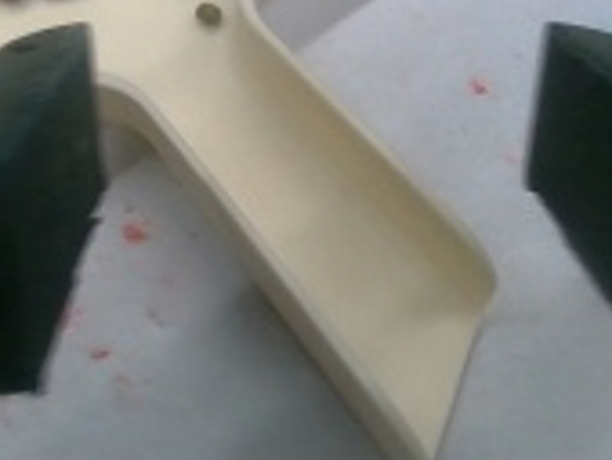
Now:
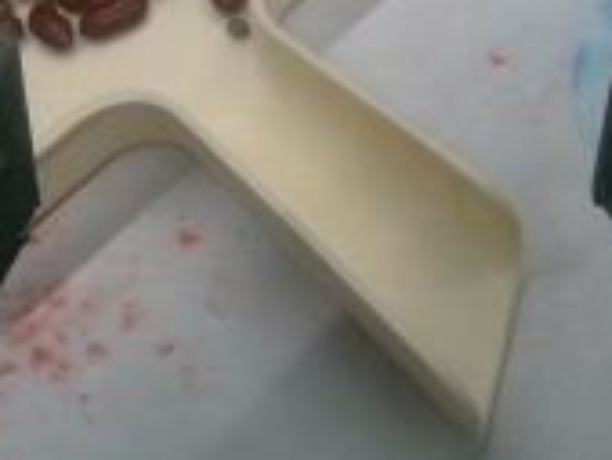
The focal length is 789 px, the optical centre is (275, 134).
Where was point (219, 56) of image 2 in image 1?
[187, 36]
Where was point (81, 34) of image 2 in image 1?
out of view
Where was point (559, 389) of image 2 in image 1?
[503, 443]
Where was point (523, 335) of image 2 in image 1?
[473, 383]
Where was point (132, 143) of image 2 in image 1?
hidden
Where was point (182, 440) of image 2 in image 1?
[109, 455]
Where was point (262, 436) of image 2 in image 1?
out of view
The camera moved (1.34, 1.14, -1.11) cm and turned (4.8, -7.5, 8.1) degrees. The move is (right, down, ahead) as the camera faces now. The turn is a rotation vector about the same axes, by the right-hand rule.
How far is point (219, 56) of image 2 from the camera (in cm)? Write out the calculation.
Match in image 1: (187, 36)
Lens distortion: small
Corrected for the turn = (187, 36) rotated by (-4.8, 7.5, -8.1) degrees = (282, 109)
Shift in x = 282 - 219 = 63 px
Pixels from centre = 282 - 275 = 7 px
Depth = (focal length * move right - pixels from centre * move ahead) / shift = (789 * 1.34 - 7 * (-1.11)) / 63 = (1057.26 - (-7.77)) / 63 = 1065.03 / 63 = 16.9 cm
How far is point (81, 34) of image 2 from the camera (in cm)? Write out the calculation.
Match in image 1: out of view, so can't triangulate
Depth ~ 17.6 cm
